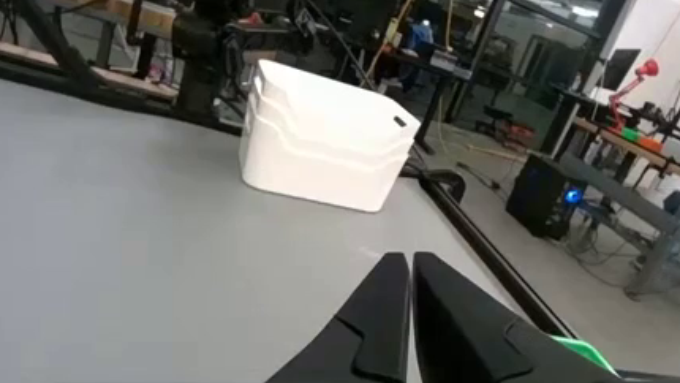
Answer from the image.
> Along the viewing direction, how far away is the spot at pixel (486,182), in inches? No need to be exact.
The depth is 168 in.
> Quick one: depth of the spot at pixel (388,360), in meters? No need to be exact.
Depth: 0.06 m.
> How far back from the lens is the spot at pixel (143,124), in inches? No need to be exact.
Estimated at 26 in.
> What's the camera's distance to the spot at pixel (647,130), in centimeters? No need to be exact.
The depth is 353 cm.
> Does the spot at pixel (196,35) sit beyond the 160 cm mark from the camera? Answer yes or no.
No.
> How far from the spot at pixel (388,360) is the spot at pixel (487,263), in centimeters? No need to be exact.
About 57 cm, straight-line.
